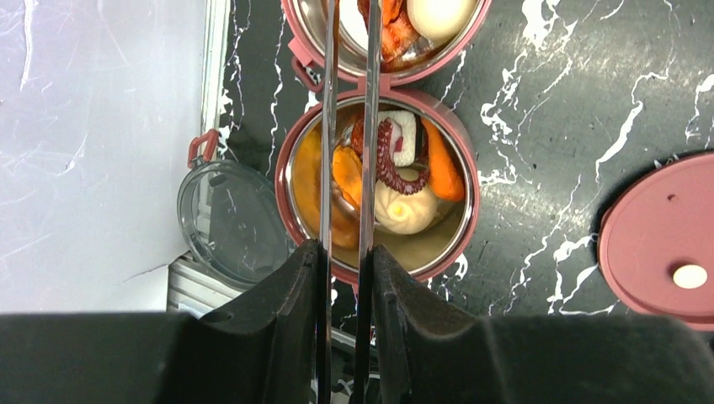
Looking through the camera, point <209, 169> is about 348mm away.
distance from point <153, 280> to point <543, 313> is roughly 440mm
Measured from the camera, the closer of point <171, 304> and point <543, 313> is point <543, 313>.
The depth at point <176, 102> is 375mm.
The Euclidean distance from point <564, 45> to point <171, 304> measures 540mm.
Of point <82, 41> and point <153, 280>, the camera is closer to point <82, 41>.
